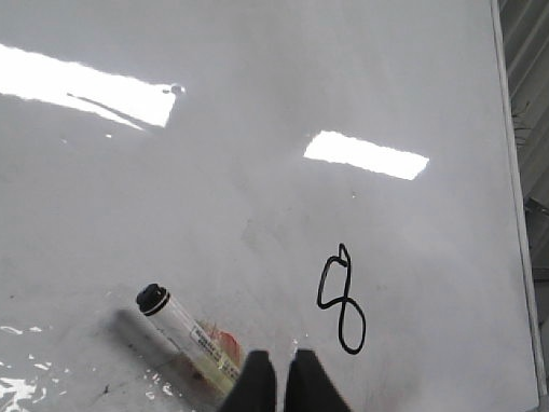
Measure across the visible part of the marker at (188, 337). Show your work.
Actual size ≈ 1.5 cm
Opposite edges: (178, 347), (200, 327)
Size in the image = √((200 − 178)² + (347 − 327)²) = 30 px
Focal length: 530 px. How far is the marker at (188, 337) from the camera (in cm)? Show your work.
Distance from the camera = focal length × actual size / size in the image = 530 × 1.5 / 30 = 26.5 cm
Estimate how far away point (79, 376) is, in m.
0.25
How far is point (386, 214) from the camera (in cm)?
45.3
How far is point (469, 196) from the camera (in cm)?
57.6
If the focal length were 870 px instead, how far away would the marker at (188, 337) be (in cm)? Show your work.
Distance from the camera = focal length × actual size / size in the image = 870 × 1.5 / 30 = 43.5 cm
